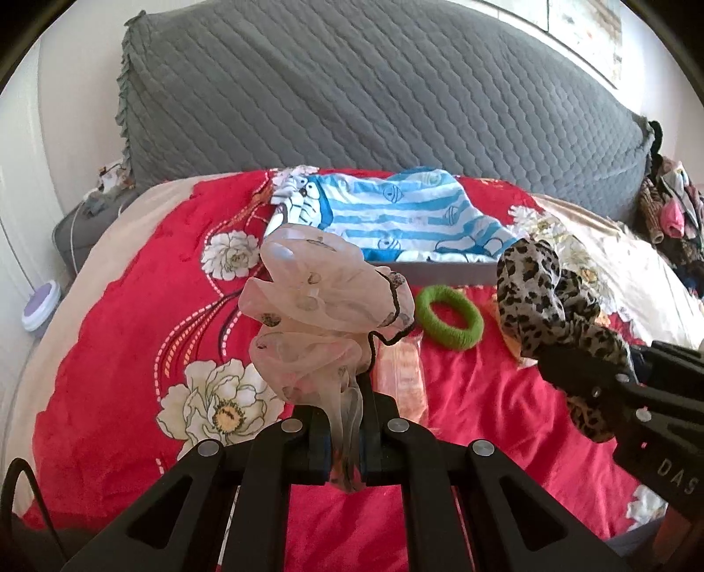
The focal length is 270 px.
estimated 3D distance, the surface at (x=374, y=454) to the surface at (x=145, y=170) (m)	0.862
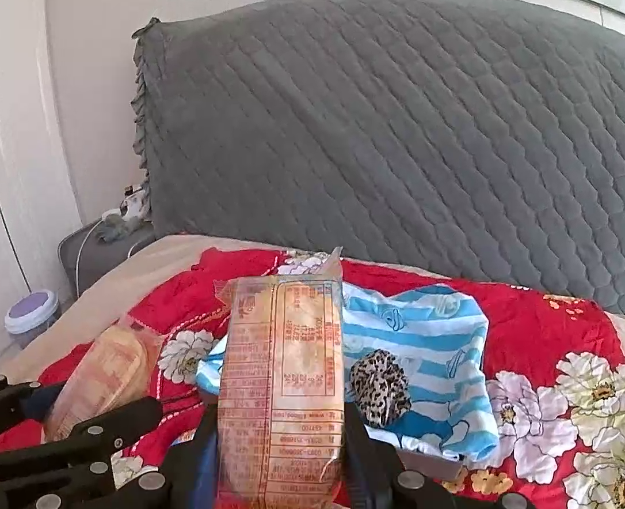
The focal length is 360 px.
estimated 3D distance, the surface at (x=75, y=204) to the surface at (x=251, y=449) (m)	1.742
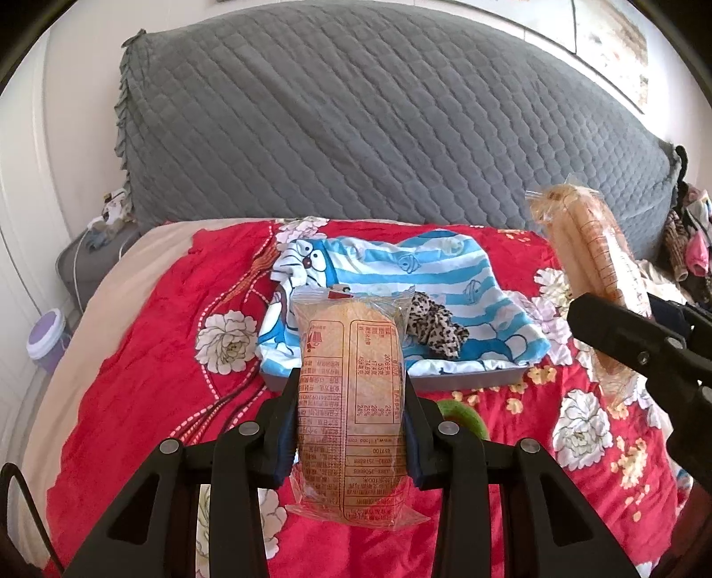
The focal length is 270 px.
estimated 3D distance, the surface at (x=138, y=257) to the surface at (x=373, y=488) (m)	0.638
